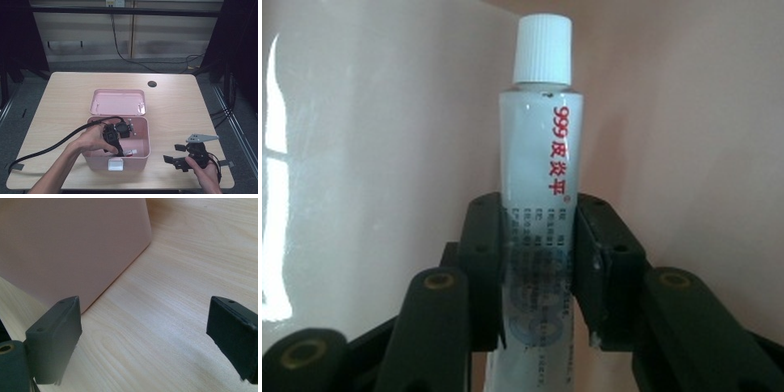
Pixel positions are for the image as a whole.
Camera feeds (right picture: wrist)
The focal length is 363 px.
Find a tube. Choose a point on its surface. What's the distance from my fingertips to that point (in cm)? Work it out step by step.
Where the fingertips would meet: at (532, 224), depth ≈ 11.4 cm
Tube: at (539, 159), depth ≈ 9.2 cm
Forward = object depth − fingertip depth = 9.2 − 11.4 = -2.2 cm
Right of the fingertips ≈ 0.0 cm
Down from the fingertips ≈ -1.8 cm
Total distance = √(forward² + right² + down²) = √((-2.2)² + 0.0² + (-1.8)²) = 2.8 cm
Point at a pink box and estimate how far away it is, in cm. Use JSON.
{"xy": [357, 165], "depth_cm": 14.6}
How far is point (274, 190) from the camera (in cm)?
13.7
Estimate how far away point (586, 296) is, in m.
0.09
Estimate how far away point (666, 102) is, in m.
0.11
